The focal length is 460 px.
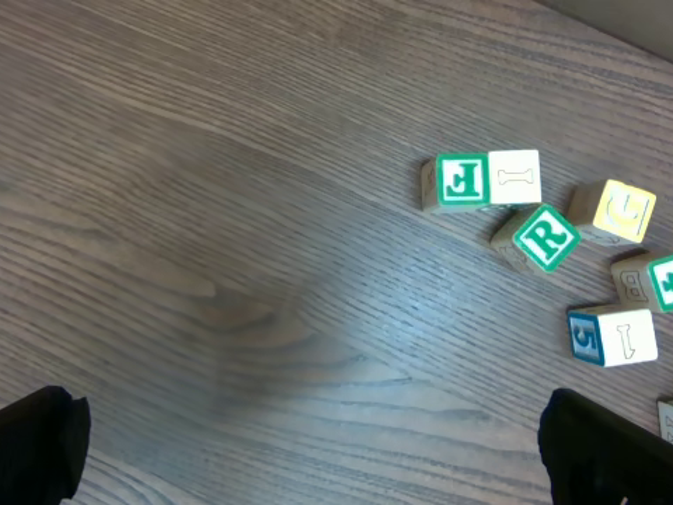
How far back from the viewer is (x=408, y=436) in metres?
0.285

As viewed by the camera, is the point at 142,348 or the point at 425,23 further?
the point at 425,23

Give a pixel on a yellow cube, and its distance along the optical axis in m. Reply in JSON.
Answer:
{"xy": [623, 211], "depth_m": 0.274}

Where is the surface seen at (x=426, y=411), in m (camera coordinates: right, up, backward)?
(0.055, -0.099, -0.287)

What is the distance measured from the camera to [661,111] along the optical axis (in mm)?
314

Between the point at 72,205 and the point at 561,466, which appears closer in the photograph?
the point at 561,466

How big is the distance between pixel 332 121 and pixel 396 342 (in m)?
0.145

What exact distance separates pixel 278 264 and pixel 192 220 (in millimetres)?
60

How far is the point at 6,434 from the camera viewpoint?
2.87 inches

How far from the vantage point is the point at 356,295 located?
0.286 m

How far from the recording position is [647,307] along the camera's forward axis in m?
0.273

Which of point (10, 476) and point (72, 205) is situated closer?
point (10, 476)

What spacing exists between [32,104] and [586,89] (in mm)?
357

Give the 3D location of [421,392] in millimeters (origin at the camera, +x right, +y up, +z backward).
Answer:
(52, -86, -287)

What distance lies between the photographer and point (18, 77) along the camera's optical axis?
0.272 m

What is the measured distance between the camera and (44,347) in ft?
0.867

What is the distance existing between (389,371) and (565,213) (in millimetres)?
151

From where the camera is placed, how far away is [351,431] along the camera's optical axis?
28.1 cm
